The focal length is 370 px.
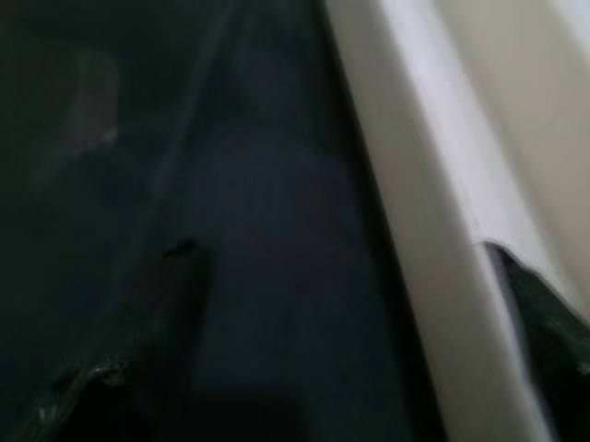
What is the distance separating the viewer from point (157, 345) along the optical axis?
6.6cm

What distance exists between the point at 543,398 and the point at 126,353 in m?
0.08

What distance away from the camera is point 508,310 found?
7.8cm

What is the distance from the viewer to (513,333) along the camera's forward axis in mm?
76

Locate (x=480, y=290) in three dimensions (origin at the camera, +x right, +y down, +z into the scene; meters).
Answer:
(0.041, 0.016, 0.082)

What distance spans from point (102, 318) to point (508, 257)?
8.5 centimetres

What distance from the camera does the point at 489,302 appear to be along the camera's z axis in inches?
3.17

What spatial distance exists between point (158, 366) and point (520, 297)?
7.3 cm

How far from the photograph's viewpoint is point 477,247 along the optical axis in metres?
0.09

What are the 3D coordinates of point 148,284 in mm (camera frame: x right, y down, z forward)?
(-29, 13, 73)

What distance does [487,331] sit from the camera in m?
0.08

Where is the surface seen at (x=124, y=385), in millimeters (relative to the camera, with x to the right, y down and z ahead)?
(-28, 27, 60)

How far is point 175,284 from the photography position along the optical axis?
7.6cm

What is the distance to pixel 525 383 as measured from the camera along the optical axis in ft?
0.24

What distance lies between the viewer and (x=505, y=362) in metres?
0.08

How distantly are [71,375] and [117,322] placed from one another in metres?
0.01
